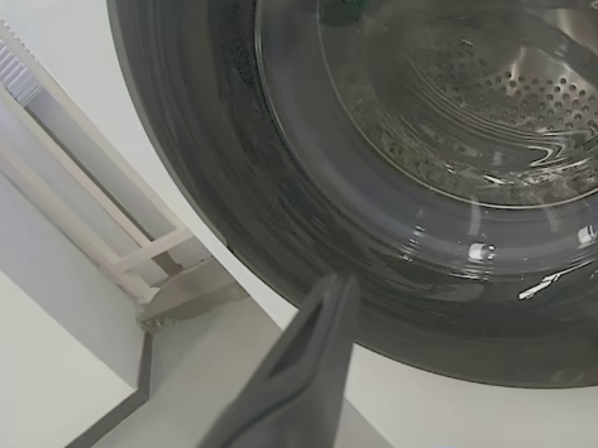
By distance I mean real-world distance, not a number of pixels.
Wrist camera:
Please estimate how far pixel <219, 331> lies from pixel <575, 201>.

Approximately 1445 millimeters.

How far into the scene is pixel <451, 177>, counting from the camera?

Approximately 462 millimeters.

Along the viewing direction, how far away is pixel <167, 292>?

Approximately 2223 millimeters.

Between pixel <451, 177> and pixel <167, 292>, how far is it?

Approximately 1856 millimeters.

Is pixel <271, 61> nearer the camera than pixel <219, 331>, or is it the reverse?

Pixel <271, 61>.

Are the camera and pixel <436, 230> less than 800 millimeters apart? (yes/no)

Yes.

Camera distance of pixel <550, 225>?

Approximately 435 millimeters.

